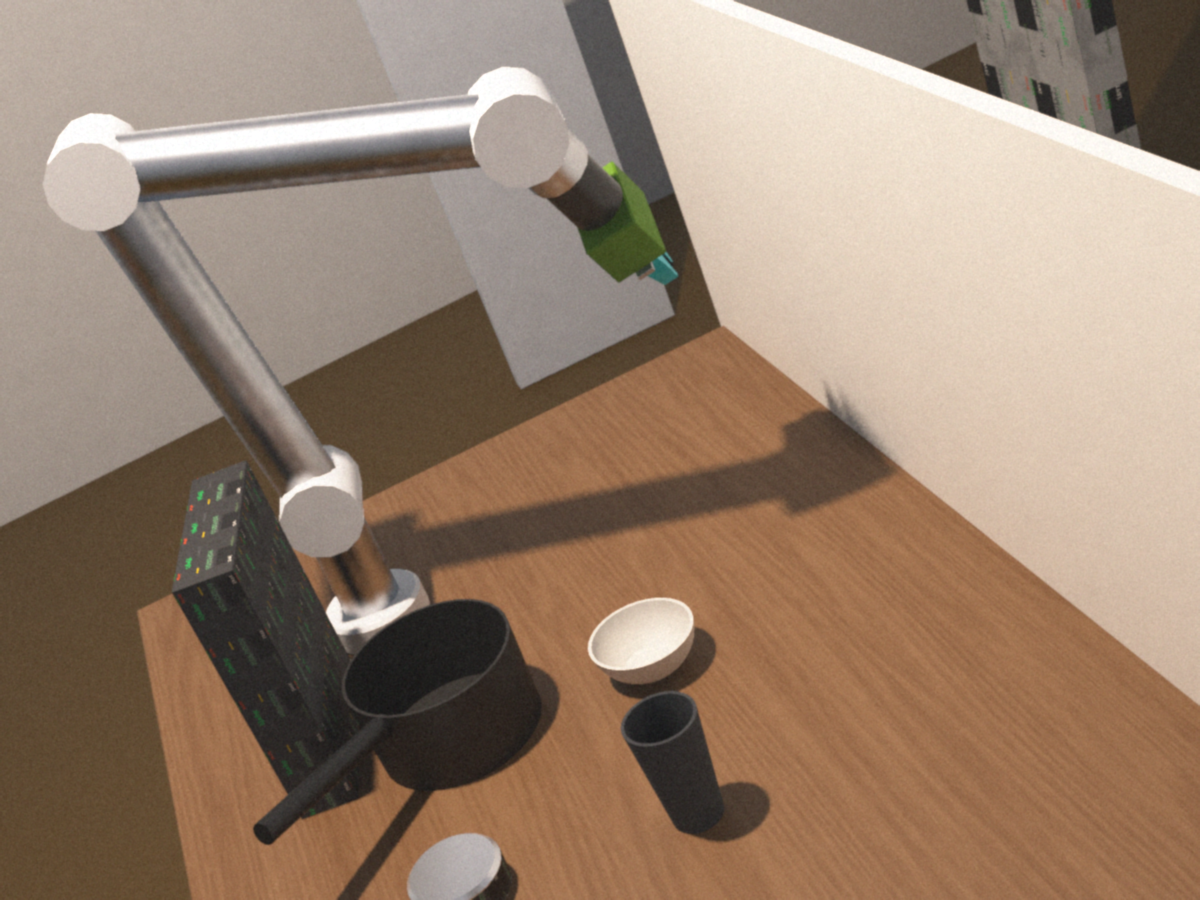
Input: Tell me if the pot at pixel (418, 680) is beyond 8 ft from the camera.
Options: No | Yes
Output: No
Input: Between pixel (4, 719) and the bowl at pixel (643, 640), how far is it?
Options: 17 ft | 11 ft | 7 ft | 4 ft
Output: 7 ft
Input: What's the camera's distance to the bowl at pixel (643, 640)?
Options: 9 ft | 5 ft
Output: 5 ft
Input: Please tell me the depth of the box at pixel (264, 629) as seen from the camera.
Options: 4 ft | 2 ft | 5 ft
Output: 5 ft
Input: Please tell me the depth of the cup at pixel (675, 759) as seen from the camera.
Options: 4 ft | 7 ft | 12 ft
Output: 4 ft
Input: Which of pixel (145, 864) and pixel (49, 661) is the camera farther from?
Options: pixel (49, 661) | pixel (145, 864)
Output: pixel (49, 661)
